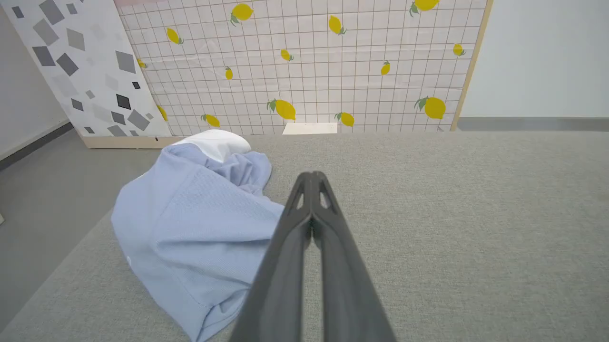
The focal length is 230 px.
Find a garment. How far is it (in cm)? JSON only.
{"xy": [195, 217], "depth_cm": 19.9}
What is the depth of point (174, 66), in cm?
91.0
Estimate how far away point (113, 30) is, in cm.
84.4
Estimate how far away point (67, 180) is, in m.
1.072
